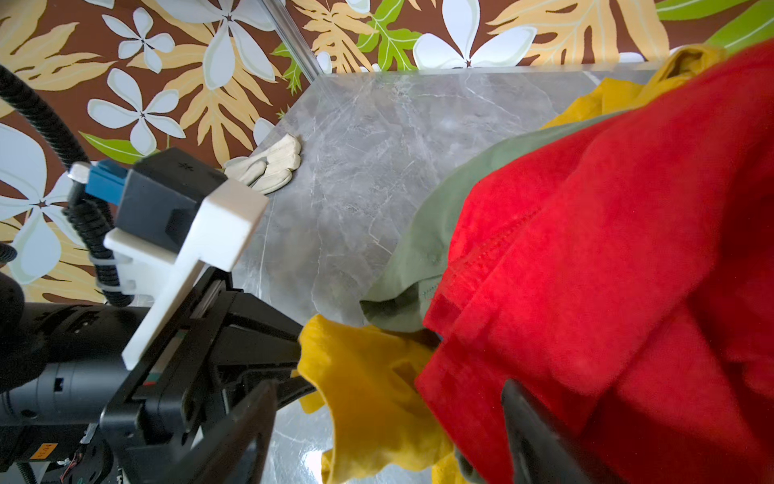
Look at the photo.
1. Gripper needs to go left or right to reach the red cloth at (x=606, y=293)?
Measured against the claw, the red cloth at (x=606, y=293) lies right.
